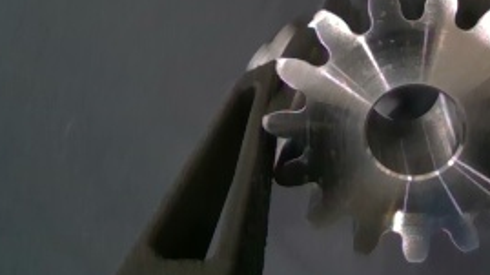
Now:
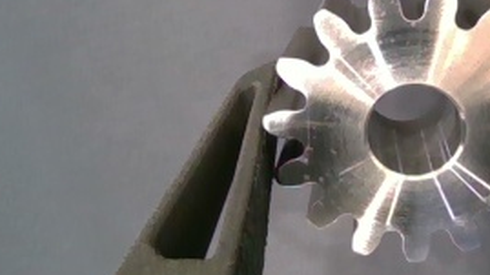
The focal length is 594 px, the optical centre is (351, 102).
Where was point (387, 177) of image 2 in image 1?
moved
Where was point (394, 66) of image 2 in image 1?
moved
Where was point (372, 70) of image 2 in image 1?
moved
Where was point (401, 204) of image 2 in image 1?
moved
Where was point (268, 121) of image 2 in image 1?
on the gripper
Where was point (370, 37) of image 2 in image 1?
moved
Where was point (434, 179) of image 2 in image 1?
moved
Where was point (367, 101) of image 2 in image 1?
moved
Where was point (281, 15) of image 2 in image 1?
out of view
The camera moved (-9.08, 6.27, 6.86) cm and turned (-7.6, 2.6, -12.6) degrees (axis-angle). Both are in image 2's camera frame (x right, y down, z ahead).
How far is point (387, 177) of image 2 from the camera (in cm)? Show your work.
Match in image 1: it moved, so can't triangulate
Depth by eye ~ 10.0 cm
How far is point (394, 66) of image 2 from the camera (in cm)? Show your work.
Match in image 1: it moved, so can't triangulate
Depth by eye ~ 9.6 cm
